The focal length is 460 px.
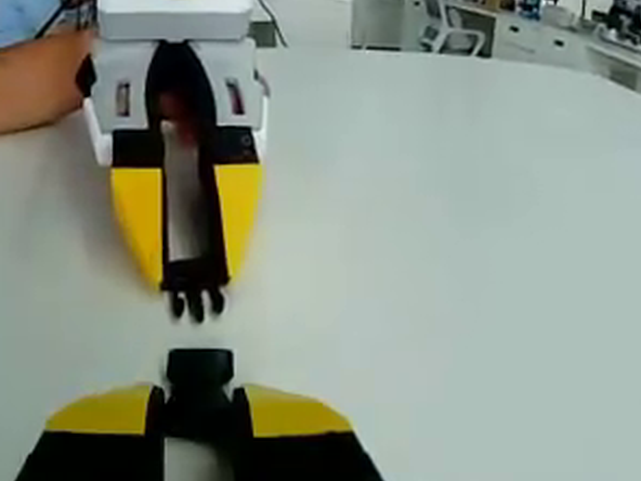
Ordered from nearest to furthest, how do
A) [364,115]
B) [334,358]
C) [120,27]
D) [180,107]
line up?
[334,358] < [120,27] < [180,107] < [364,115]

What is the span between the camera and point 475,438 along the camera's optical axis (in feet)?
0.43

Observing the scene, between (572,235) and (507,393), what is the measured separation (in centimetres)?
13.9

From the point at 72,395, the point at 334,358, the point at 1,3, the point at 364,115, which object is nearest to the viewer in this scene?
the point at 72,395

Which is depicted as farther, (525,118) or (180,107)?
(525,118)

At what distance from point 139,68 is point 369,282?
0.14 meters

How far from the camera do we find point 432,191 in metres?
0.27

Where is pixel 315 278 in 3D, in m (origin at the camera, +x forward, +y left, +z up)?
(0.190, 0.002, -0.016)

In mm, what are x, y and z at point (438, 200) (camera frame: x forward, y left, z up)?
(262, -70, 22)

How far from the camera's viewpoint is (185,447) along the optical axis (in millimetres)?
116

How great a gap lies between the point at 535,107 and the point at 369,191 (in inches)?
14.12

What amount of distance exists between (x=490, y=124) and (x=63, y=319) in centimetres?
39.2

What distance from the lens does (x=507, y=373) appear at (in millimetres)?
154

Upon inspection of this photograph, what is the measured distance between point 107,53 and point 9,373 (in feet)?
0.49

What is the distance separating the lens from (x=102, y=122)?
0.18 m

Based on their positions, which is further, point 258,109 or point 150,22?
point 258,109

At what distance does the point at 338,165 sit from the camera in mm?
290

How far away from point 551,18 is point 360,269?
4.16m

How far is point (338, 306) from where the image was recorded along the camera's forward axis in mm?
178

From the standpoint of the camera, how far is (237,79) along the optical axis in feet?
0.67

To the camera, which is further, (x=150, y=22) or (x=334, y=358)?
(x=150, y=22)

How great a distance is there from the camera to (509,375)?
0.15 meters

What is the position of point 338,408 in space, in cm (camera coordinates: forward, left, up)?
(13.7, -0.8, -5.2)
